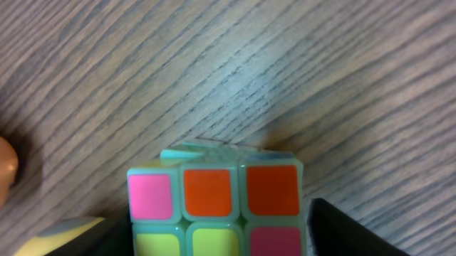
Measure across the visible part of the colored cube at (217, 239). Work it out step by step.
Real size ≈ 1.8 cm
Edge pixels: (187, 239), (244, 239)
Size in the image = 244 − 187 = 57 px
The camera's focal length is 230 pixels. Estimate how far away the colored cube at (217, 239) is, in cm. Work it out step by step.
Distance = focal length × real size / size in the image = 230 × 1.8 / 57 = 7.3 cm
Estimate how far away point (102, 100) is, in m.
0.139
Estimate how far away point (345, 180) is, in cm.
11.7
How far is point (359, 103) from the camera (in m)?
0.115
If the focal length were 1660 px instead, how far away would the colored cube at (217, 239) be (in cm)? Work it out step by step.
Distance = focal length × real size / size in the image = 1660 × 1.8 / 57 = 52.4 cm
